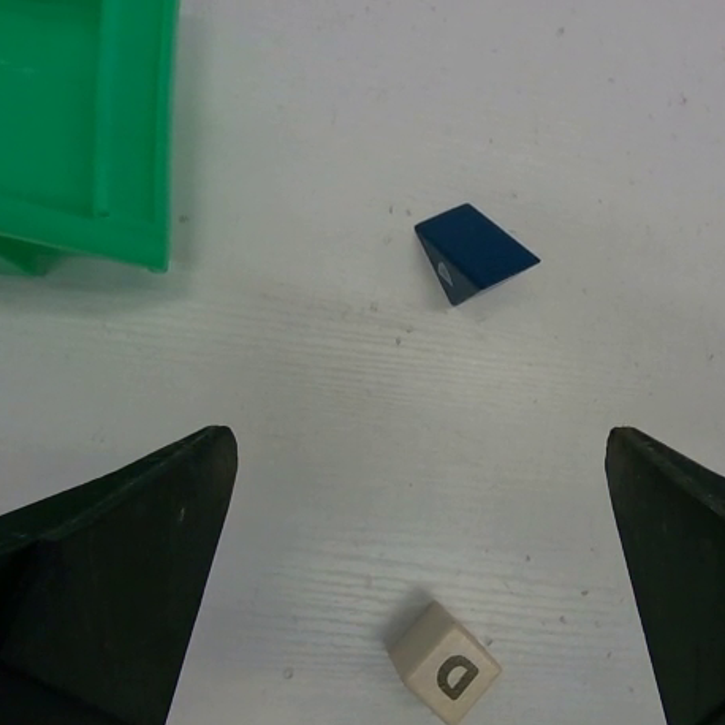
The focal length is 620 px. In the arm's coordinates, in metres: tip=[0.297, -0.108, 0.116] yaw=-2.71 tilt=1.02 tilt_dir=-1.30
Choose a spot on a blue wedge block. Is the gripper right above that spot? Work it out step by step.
Blue wedge block: pixel (475, 254)
Where the gripper would land: (355, 468)
Gap right in the image ≈ 0.044 m
Gap up in the image ≈ 0.089 m
Image right, in the arm's axes = (cos(yaw), sin(yaw)) = (cos(-2.71), sin(-2.71)) = (-0.908, -0.418)
Image up, in the arm's axes = (-sin(yaw), cos(yaw)) = (0.418, -0.908)
Move = gap right · image right + gap up · image up = 0.044 · (-0.908, -0.418) + 0.089 · (0.418, -0.908) = (-0.003, -0.099) m
Target = tip + move = (0.297, -0.108) + (-0.003, -0.099) = (0.294, -0.207) m
Length of the move = √((-0.003)² + (-0.099)²) = 0.099 m
Lined up (within 0.02 m)? 0.099 ≥ 0.02, so no
